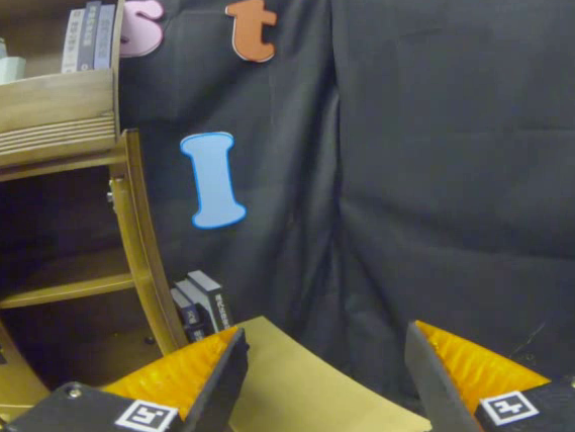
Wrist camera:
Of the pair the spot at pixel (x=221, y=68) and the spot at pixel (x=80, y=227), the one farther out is the spot at pixel (x=221, y=68).
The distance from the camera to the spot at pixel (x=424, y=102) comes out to 41.8 cm.
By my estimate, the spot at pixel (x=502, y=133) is 33.1 cm from the camera.
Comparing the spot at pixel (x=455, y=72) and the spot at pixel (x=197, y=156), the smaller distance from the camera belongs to the spot at pixel (x=455, y=72).
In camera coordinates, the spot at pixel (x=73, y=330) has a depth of 39.8 cm.
